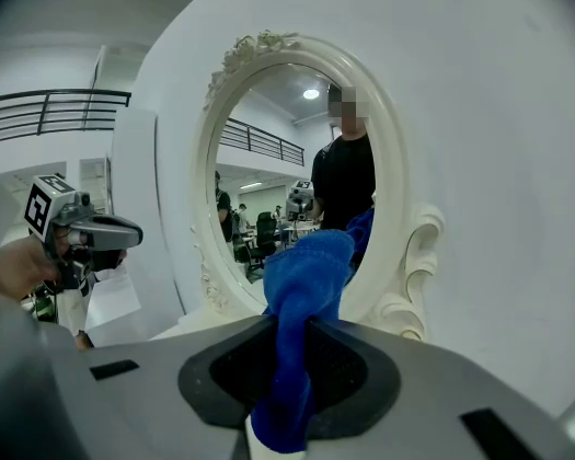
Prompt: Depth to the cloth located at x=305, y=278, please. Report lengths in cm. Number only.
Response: 9.9

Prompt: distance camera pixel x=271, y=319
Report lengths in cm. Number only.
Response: 9.4

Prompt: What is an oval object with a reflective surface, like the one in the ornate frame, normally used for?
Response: Seeing one's reflection

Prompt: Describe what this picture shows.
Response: A gripper holds a blue cloth in front of an ornate white oval mirror that reflects a person in a black shirt and an office-like room, while a hand holds another gripper device at the left.

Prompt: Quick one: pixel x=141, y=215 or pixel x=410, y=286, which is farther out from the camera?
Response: pixel x=141, y=215

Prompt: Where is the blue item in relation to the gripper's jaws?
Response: The blue cloth is held between the gripper's black-tipped jaws.

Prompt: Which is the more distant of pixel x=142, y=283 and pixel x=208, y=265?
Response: pixel x=142, y=283

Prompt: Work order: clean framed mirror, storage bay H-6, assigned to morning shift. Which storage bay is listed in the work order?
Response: Bay H-6

